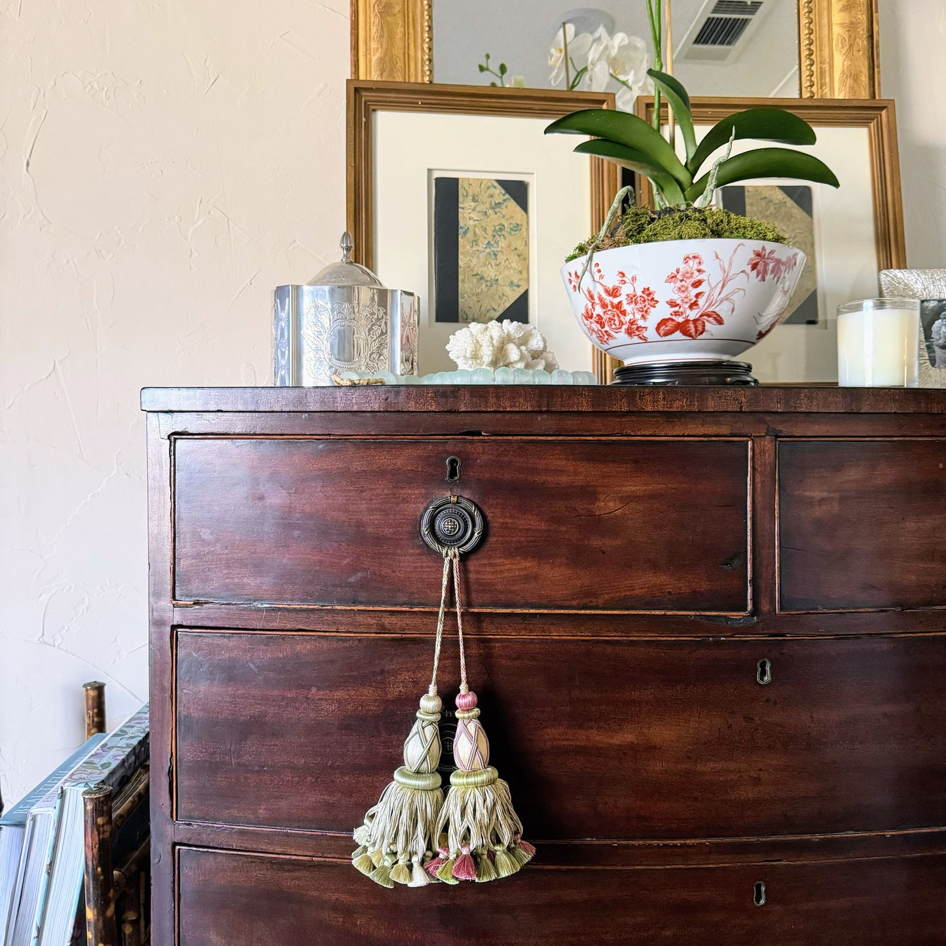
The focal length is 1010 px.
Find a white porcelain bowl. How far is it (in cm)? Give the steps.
Pixel: (683, 296)
Edge pixels: (573, 308), (797, 283)
Size in pixels = sqrt((797 - 573)**2 + (308 - 283)**2) = 225 px
Real size ~ 21.5 cm
Depth = focal length * real size / size in pixels = 1010 * 21.5 / 225 = 96.5 cm
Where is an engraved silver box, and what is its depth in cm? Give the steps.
Pixel: (342, 325)
Edge pixels: (272, 339), (418, 310)
Size in pixels = sqrt((418 - 272)**2 + (339 - 310)**2) = 149 px
Real size ~ 16.0 cm
Depth = focal length * real size / size in pixels = 1010 * 16.0 / 149 = 108.5 cm
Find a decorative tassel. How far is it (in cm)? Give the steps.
Pixel: (423, 801)
Edge pixels: (437, 878), (454, 548)
Size in pixels = sqrt((454 - 437)**2 + (878 - 548)**2) = 330 px
Real size ~ 28.0 cm
Depth = focal length * real size / size in pixels = 1010 * 28.0 / 330 = 85.7 cm
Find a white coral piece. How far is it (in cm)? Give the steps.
Pixel: (501, 346)
Edge pixels: (446, 344), (554, 356)
Size in pixels = sqrt((554 - 446)**2 + (356 - 344)**2) = 109 px
Real size ~ 12.1 cm
Depth = focal length * real size / size in pixels = 1010 * 12.1 / 109 = 112.1 cm
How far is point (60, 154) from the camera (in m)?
1.30
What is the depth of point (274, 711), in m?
0.91
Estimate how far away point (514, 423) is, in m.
0.89
